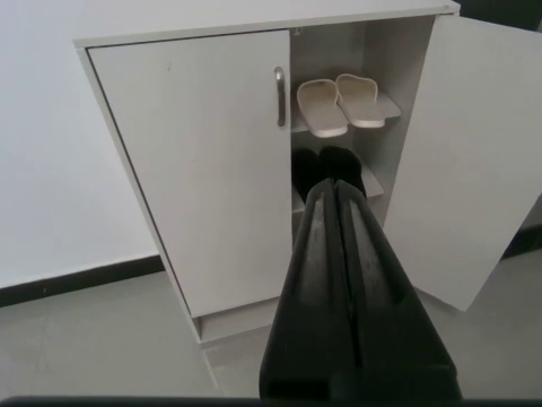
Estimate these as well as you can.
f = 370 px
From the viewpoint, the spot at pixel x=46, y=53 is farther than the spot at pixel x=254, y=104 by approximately 17.3 cm.
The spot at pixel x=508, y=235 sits 72.6 cm from the camera.
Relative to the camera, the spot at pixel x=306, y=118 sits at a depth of 73.6 cm.
